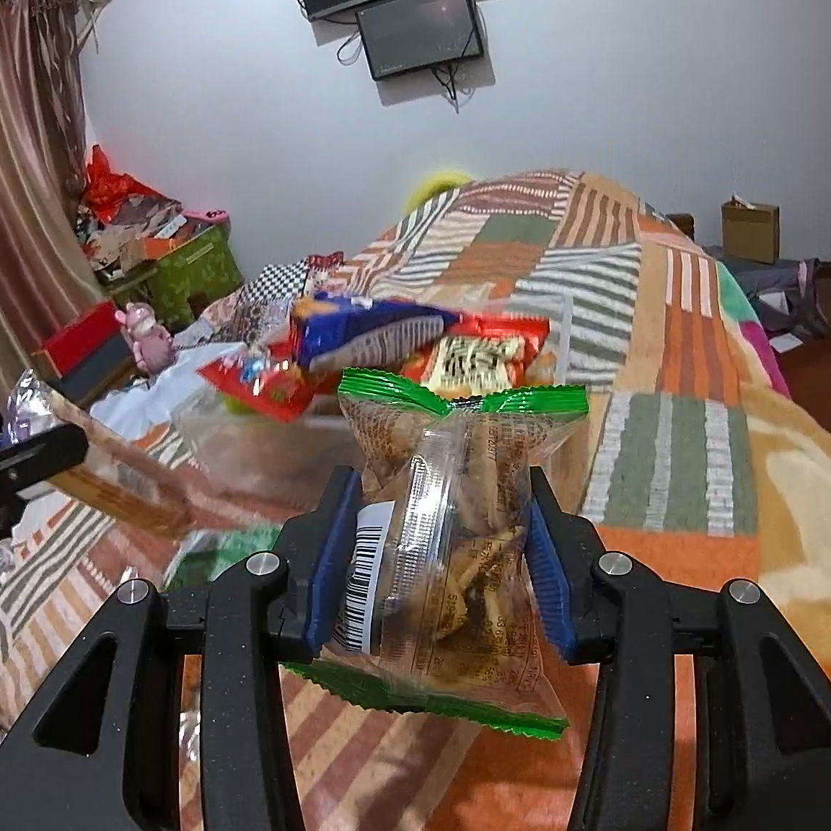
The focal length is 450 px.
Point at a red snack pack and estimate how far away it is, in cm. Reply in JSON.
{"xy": [484, 353], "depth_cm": 24.8}
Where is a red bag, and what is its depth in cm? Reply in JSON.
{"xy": [107, 187], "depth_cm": 156.3}
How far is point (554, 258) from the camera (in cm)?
50.7
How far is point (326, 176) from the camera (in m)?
1.587
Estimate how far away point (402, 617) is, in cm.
7.3
